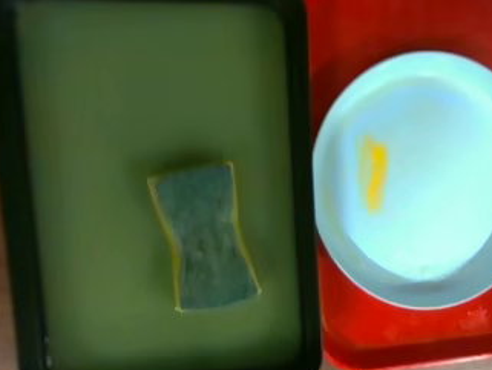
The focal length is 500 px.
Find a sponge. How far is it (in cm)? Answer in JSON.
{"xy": [193, 192], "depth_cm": 32.6}
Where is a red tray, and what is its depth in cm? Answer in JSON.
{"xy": [491, 11], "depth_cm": 39.4}
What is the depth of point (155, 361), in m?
0.35
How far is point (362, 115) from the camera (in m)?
0.37
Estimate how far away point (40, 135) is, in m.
0.33
